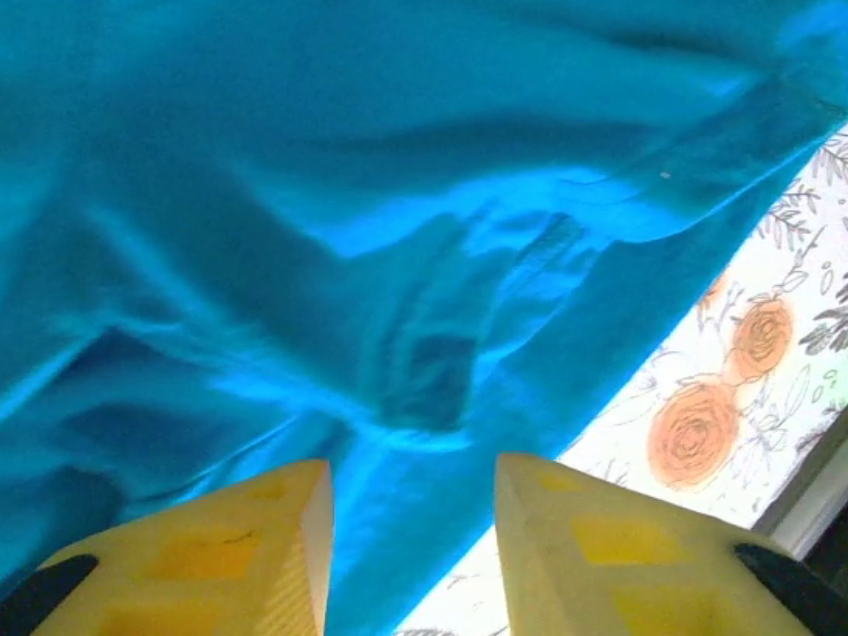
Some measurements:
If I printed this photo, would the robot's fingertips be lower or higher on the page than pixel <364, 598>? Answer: higher
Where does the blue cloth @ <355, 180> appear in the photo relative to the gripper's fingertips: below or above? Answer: above
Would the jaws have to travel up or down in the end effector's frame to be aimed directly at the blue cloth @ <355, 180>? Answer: up
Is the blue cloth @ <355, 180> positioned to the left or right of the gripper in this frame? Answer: left
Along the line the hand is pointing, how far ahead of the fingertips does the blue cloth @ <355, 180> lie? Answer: 56 mm
